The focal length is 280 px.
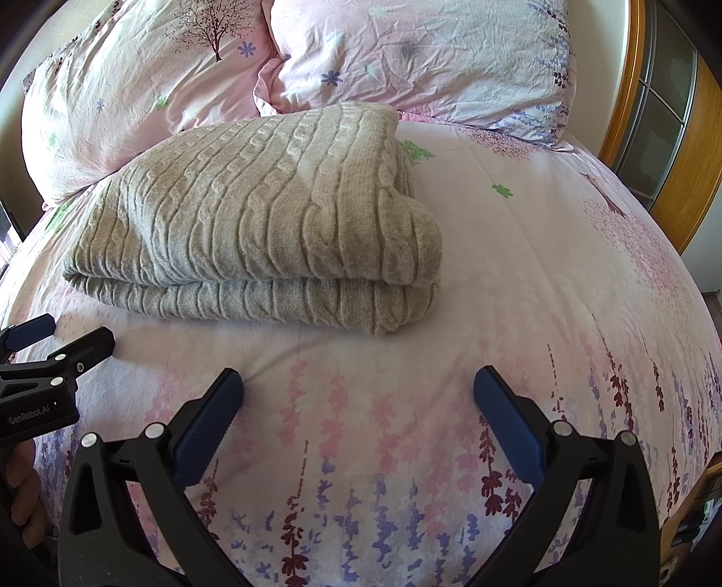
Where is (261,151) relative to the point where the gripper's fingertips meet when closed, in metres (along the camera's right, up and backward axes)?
(-0.056, 0.117, -0.003)

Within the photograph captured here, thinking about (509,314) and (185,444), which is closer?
(185,444)

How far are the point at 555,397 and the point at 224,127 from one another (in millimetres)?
270

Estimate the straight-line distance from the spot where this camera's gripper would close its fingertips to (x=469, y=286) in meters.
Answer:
0.073

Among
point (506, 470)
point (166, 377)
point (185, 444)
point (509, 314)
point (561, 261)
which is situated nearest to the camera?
point (185, 444)

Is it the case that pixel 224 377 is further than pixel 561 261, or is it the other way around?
pixel 561 261

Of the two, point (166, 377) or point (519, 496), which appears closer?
point (519, 496)

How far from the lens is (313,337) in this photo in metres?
0.125

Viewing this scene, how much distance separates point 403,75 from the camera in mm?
240

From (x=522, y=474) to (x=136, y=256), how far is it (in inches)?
7.59

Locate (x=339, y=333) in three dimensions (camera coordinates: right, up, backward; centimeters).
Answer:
(-1.0, -1.7, -12.6)

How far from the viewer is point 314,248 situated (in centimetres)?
9.2

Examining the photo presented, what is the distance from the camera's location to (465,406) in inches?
4.11

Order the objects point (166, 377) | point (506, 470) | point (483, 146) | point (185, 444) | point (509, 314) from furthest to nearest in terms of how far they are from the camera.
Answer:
point (483, 146) > point (509, 314) > point (166, 377) > point (506, 470) > point (185, 444)

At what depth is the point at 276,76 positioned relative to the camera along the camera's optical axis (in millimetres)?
263

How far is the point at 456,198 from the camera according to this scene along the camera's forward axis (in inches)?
7.69

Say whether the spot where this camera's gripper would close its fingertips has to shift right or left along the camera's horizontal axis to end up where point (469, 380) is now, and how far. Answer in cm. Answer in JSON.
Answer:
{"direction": "right", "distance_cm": 4.6}

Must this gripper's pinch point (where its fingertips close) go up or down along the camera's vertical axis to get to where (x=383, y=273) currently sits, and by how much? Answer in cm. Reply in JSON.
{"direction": "up", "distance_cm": 4.4}

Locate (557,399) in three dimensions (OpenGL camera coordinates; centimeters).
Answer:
(9.4, -4.9, -10.1)

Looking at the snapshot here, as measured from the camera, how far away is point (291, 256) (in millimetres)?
94

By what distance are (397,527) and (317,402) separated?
61 mm

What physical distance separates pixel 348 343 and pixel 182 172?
0.423ft

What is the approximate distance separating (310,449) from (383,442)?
0.093ft

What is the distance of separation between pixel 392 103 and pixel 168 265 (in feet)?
1.037

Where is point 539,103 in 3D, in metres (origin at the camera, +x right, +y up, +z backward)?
(0.241, 0.259, -0.248)

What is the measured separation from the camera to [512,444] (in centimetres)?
7.3

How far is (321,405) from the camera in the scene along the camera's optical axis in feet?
0.348
